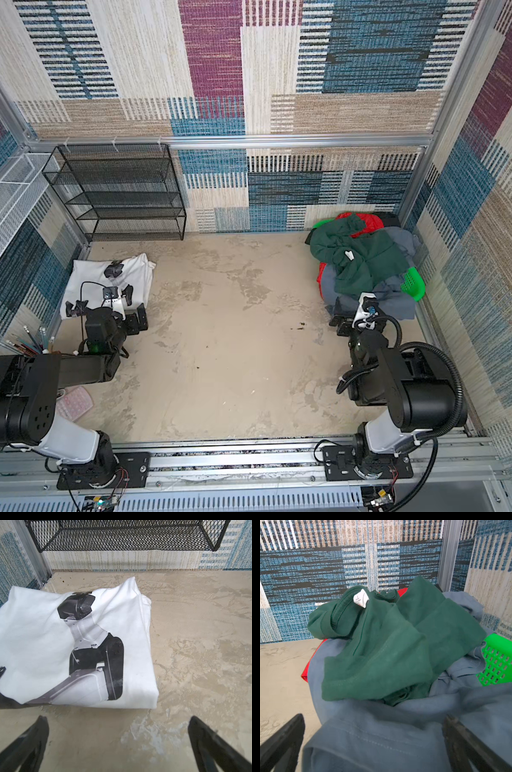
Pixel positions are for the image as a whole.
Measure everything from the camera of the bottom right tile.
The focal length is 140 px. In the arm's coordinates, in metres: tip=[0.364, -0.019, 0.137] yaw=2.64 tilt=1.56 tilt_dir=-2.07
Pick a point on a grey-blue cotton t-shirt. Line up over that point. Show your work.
Grey-blue cotton t-shirt: pixel (392, 738)
Where the gripper would land: (373, 735)
Gap right in the picture ≈ 0.014 m
Gap up in the picture ≈ 0.000 m
Picture right, in the arm's axes = (cos(yaw), sin(yaw)) = (cos(2.64), sin(2.64)) = (-0.877, 0.481)
Picture up, in the arm's axes = (-sin(yaw), cos(yaw)) = (-0.481, -0.877)
Move = gap right * picture right + gap up * picture up = 0.014 * (-0.877, 0.481) + 0.000 * (-0.481, -0.877) = (-0.012, 0.007) m
New position = tip + move = (0.364, -0.019) + (-0.012, 0.007) = (0.352, -0.012) m
Length of the move = sqrt((-0.012)^2 + 0.007^2) = 0.014 m
Lined up to begin with (within 0.02 m)? 0.014 < 0.02, so yes
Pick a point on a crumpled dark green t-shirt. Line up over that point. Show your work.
Crumpled dark green t-shirt: pixel (382, 655)
Where the gripper would land: (373, 735)
Gap right in the picture ≈ 0.010 m
Gap up in the picture ≈ 0.043 m
Picture right, in the arm's axes = (cos(yaw), sin(yaw)) = (cos(2.64), sin(2.64)) = (-0.877, 0.481)
Picture up, in the arm's axes = (-sin(yaw), cos(yaw)) = (-0.481, -0.877)
Move = gap right * picture right + gap up * picture up = 0.010 * (-0.877, 0.481) + 0.043 * (-0.481, -0.877) = (-0.029, -0.033) m
New position = tip + move = (0.364, -0.019) + (-0.029, -0.033) = (0.335, -0.052) m
Length of the move = sqrt((-0.029)^2 + (-0.033)^2) = 0.044 m
Lined up to begin with (within 0.02 m)? 0.044 >= 0.02, so no
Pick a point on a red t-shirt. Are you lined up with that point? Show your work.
Red t-shirt: pixel (305, 673)
Where the gripper would land: (373, 735)
Gap right in the picture ≈ -0.090 m
Gap up in the picture ≈ 0.089 m
Picture right, in the arm's axes = (cos(yaw), sin(yaw)) = (cos(2.64), sin(2.64)) = (-0.877, 0.481)
Picture up, in the arm's axes = (-sin(yaw), cos(yaw)) = (-0.481, -0.877)
Move = gap right * picture right + gap up * picture up = -0.090 * (-0.877, 0.481) + 0.089 * (-0.481, -0.877) = (0.036, -0.121) m
New position = tip + move = (0.364, -0.019) + (0.036, -0.121) = (0.400, -0.140) m
Length of the move = sqrt(0.036^2 + (-0.121)^2) = 0.126 m
Lined up (within 0.02 m)? 0.126 >= 0.02, so no
